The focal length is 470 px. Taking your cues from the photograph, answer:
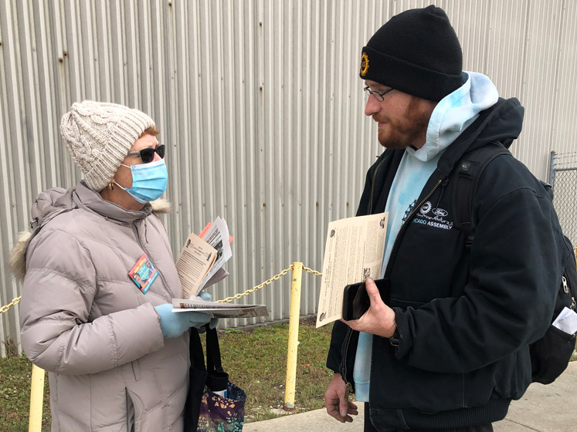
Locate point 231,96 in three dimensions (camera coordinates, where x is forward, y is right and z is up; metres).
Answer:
(5.79, -0.70, 1.47)

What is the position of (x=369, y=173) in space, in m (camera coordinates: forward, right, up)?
(2.37, 0.40, 0.21)

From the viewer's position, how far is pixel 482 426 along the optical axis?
5.91ft

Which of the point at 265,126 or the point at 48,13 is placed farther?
the point at 265,126

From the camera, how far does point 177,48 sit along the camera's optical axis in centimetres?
540

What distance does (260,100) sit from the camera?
6.03 metres

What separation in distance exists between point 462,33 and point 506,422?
618 cm

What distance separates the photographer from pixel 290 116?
20.7 ft

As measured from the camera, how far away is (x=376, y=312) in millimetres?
1704

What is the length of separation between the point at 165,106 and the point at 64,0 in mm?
1424

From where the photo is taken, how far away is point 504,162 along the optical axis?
165 cm

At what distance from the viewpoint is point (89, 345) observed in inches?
70.3

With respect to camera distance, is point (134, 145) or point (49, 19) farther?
point (49, 19)

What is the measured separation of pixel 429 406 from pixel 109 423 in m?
1.26

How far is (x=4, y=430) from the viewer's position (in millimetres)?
3760

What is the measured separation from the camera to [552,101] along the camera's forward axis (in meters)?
9.86

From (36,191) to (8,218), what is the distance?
373 millimetres

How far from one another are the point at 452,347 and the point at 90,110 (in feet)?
5.77

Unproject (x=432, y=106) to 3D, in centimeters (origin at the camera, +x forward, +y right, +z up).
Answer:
(189, 57, 44)

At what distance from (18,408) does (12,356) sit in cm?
90

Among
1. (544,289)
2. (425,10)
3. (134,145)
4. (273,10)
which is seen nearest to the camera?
(544,289)

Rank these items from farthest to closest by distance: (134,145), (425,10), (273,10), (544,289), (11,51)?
(273,10) > (11,51) > (134,145) > (425,10) > (544,289)

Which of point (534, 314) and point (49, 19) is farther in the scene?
point (49, 19)
